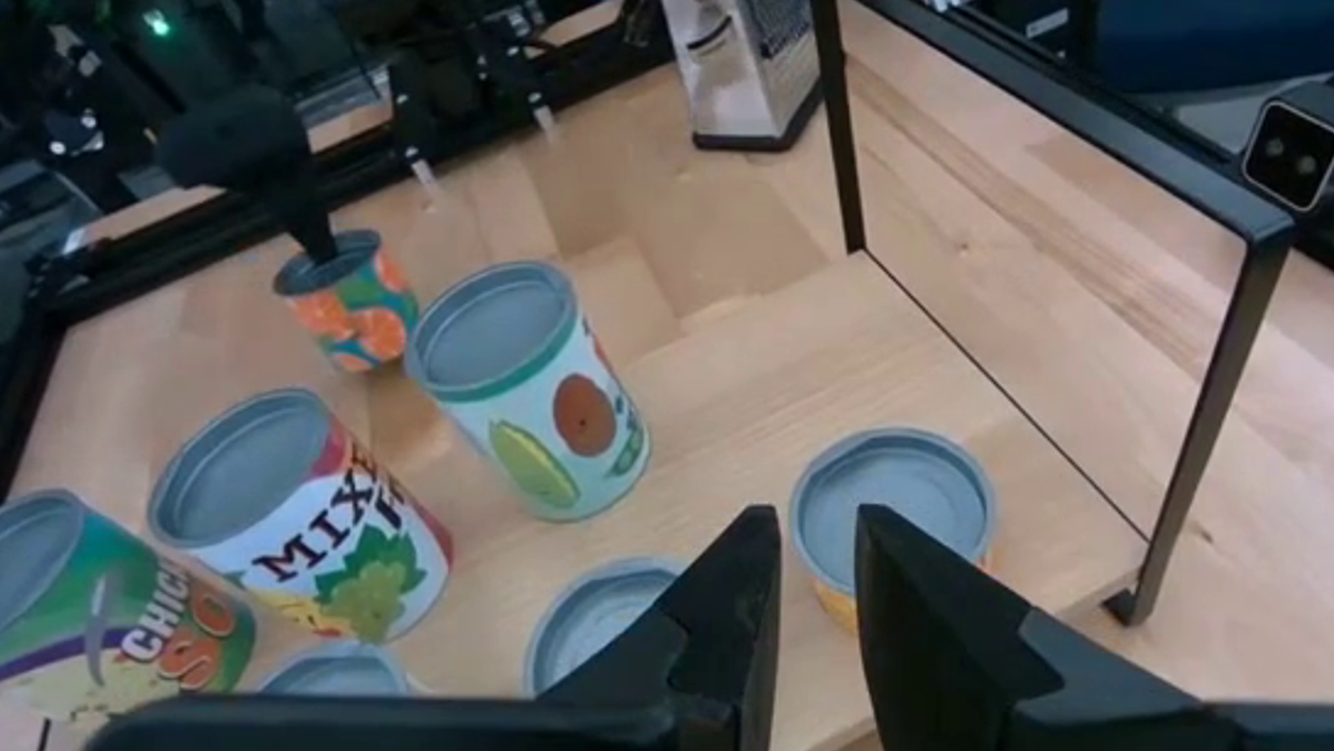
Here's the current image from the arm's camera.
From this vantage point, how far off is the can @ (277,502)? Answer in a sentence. The can @ (277,502) has a depth from the camera of 251 mm.
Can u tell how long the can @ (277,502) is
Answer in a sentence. Physically, the can @ (277,502) is about 102 mm in length.
